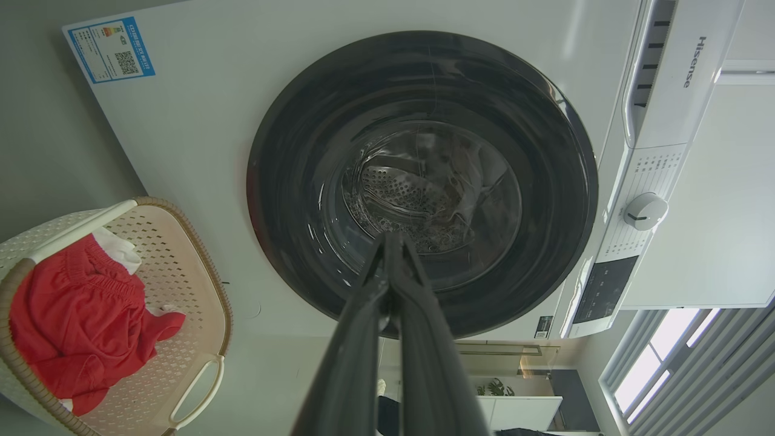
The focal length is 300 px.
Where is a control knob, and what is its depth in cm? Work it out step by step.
Location: (645, 210)
Opposite edges: (634, 228), (657, 195)
Size in pixels = sqrt((657 - 634)**2 + (228 - 195)**2) = 40 px
Physical size ~ 5.5 cm
Distance from the camera = focal length * physical size / size in pixels = 300 * 5.5 / 40 = 41.2 cm
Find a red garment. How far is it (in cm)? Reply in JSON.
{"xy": [79, 321], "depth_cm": 34.2}
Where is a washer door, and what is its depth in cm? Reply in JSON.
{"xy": [424, 181], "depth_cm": 46.6}
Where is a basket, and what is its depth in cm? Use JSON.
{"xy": [175, 254], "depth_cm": 43.9}
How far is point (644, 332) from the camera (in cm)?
257.1
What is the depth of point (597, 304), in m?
0.565
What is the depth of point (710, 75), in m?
0.342
